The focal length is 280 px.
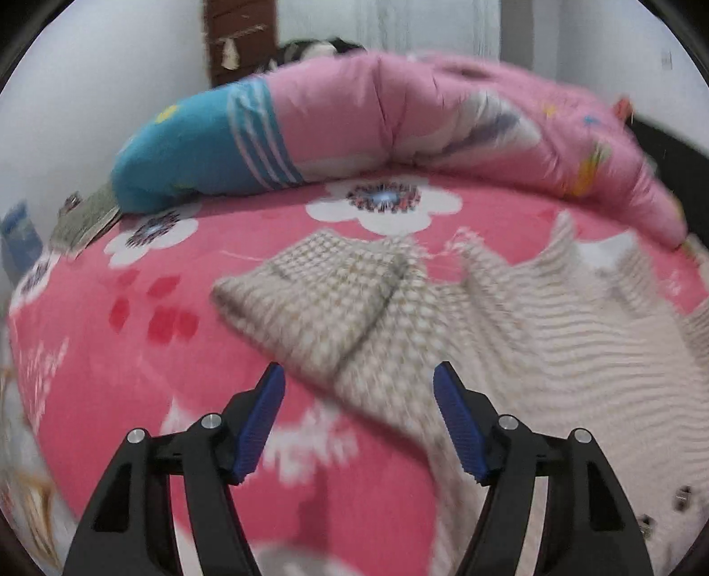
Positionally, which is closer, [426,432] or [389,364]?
[426,432]

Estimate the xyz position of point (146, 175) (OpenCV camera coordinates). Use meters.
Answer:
(-0.407, -0.228, 0.399)

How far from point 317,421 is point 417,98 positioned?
19.05 inches

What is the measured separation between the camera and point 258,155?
0.404 metres

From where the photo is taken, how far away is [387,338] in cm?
18.5

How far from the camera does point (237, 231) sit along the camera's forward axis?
0.378 meters

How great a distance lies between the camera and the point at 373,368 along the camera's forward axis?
17.1cm

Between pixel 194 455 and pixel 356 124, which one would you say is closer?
pixel 194 455

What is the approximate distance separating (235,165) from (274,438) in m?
0.429

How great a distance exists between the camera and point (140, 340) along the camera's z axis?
21.7 centimetres

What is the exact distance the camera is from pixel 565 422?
0.404ft

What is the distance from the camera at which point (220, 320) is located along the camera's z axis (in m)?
0.235

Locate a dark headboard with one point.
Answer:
(670, 150)

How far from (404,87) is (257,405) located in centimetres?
49.3

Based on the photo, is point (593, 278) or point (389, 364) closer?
point (389, 364)

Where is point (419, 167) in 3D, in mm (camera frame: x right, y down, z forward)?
(137, -256, 535)

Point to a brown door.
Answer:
(239, 38)

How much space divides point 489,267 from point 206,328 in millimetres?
274

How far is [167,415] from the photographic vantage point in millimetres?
161
